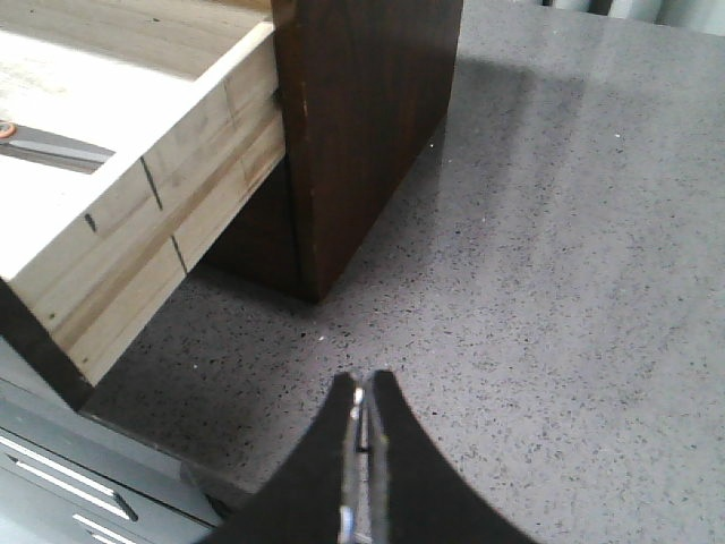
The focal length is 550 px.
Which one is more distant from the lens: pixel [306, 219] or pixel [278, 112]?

Pixel [306, 219].

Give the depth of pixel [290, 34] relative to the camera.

Approximately 22.6 centimetres.

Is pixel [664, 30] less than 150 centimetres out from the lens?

Yep.

